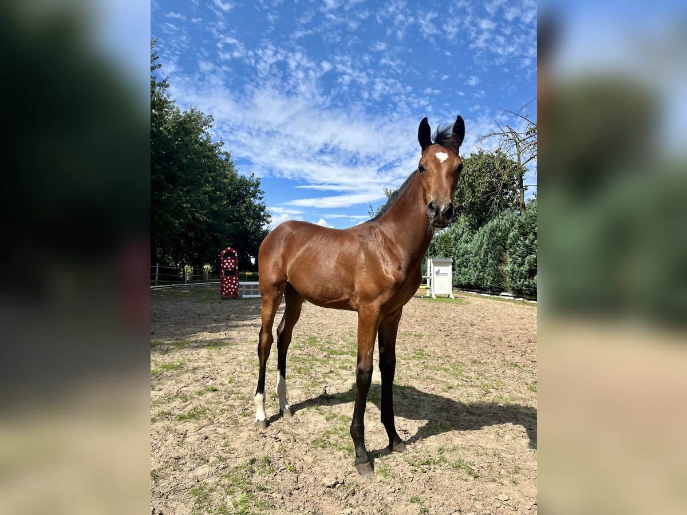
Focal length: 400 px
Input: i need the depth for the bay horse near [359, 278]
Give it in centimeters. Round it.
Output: 176
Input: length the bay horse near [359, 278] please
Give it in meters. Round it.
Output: 1.64
